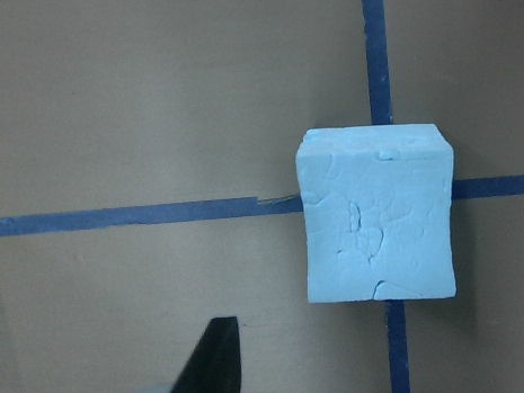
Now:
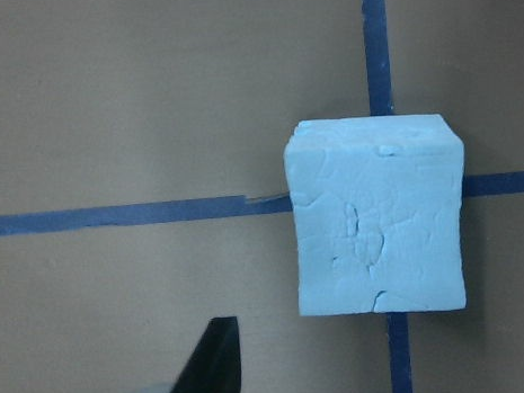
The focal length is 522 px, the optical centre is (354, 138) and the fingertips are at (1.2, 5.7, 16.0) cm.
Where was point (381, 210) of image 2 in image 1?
[381, 208]
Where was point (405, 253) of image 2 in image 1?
[401, 247]
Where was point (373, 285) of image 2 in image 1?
[373, 275]
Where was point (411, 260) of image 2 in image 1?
[407, 253]
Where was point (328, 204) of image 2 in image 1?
[334, 202]
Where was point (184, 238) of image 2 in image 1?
[201, 236]
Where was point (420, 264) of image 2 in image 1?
[415, 256]
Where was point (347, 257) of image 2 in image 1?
[351, 250]
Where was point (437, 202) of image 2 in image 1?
[430, 201]
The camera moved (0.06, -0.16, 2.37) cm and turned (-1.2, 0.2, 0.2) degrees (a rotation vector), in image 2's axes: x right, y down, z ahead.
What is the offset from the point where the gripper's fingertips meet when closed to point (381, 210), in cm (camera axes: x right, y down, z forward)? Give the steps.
Same point in image 1: (381, 208)
Lens distortion: small
With the camera's turn undone = (381, 208) rotated by (1.2, -0.2, -0.2) degrees = (379, 197)
Parallax in y = 197 − 210 = -13 px
Pixels from centre = 197 − 138 = 59 px
Depth = (focal length × move down − pixels from centre × move ahead) ÷ parallax = (522 × (-0.16) − 59 × 2.37) ÷ (-13) = (-83.52 − 139.83) ÷ (-13) = -223.35 ÷ (-13) = 17.2 cm
Right of the camera = (x − centre x) × depth ÷ focal length = (381 − 354) × 17.2 ÷ 522 = 0.9 cm
Down from the camera = (y − centre y) × depth ÷ focal length = (210 − 138) × 17.2 ÷ 522 = 2.4 cm
From the fingertips = (right, down, depth) − fingertips = (0.9, 2.4, 17.2) − (1.2, 5.7, 16.0) = (-0.3, -3.3, 1.2) cm
Between the fingers? no
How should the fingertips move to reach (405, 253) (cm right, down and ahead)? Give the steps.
Same point in image 1: (401, 247)
Lens distortion: small
With the camera's turn undone = (401, 247) rotated by (1.2, -0.2, -0.2) degrees = (399, 235)
Parallax in y = 235 − 253 = -18 px
Pixels from centre = 235 − 138 = 97 px
Depth = (focal length × move down − pixels from centre × move ahead) ÷ parallax = (522 × (-0.16) − 97 × 2.37) ÷ (-18) = (-83.52 − 229.89) ÷ (-18) = -313.41 ÷ (-18) = 17.4 cm
Right of the camera = (x − centre x) × depth ÷ focal length = (405 − 354) × 17.4 ÷ 522 = 1.7 cm
Down from the camera = (y − centre y) × depth ÷ focal length = (253 − 138) × 17.4 ÷ 522 = 3.8 cm
From the fingertips = (right, down, depth) − fingertips = (1.7, 3.8, 17.4) − (1.2, 5.7, 16.0) = (0.5, -1.9, 1.4) cm
Between the fingers? no
